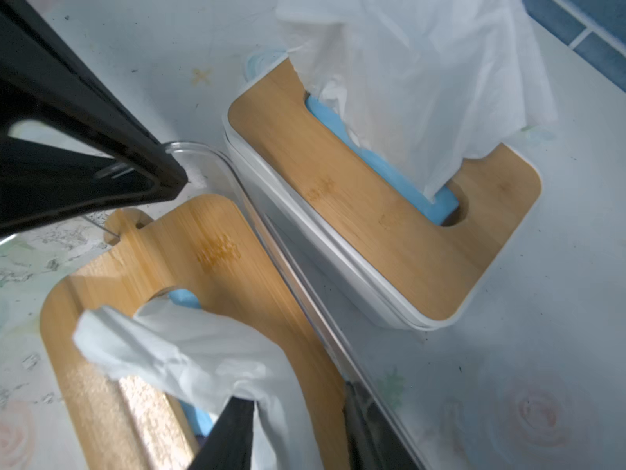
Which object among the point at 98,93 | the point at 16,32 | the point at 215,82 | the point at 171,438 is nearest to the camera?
the point at 16,32

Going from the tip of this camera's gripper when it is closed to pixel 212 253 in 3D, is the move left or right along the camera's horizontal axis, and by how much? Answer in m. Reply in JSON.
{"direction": "left", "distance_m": 0.045}

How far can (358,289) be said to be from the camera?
0.165 metres

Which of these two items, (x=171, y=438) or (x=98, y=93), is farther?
(x=171, y=438)

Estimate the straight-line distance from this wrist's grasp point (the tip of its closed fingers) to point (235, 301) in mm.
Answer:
50

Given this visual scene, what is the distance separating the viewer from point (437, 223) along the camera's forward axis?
159 mm

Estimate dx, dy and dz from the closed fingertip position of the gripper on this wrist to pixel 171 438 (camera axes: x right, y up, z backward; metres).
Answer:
(-0.055, -0.029, -0.014)

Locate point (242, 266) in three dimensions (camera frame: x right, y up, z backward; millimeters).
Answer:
(-36, -15, -131)

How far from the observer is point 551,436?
0.651ft

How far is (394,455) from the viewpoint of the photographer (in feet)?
0.205

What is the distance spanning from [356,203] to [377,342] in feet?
0.350

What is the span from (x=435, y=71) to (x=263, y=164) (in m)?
0.090

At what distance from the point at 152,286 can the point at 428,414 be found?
20.0 centimetres

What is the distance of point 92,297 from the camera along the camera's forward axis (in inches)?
4.86

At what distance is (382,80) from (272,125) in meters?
0.070

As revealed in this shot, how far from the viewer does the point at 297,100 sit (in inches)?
6.58

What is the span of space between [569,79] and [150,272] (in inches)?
16.85

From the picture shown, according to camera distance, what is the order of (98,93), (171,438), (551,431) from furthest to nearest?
1. (551,431)
2. (171,438)
3. (98,93)

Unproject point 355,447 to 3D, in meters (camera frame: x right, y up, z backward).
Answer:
(0.012, -0.057, -0.075)

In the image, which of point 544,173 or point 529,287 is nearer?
point 529,287

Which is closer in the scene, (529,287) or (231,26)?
(529,287)

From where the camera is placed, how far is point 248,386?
8.9cm

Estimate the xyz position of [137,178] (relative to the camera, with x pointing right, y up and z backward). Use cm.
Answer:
(-7.4, 2.2, -10.5)

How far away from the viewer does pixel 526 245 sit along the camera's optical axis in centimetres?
24.1

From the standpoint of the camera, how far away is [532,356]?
213 millimetres

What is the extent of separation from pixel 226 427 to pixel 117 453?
84 millimetres

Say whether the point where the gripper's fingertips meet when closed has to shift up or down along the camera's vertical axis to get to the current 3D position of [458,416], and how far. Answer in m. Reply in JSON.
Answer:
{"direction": "down", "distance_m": 0.068}
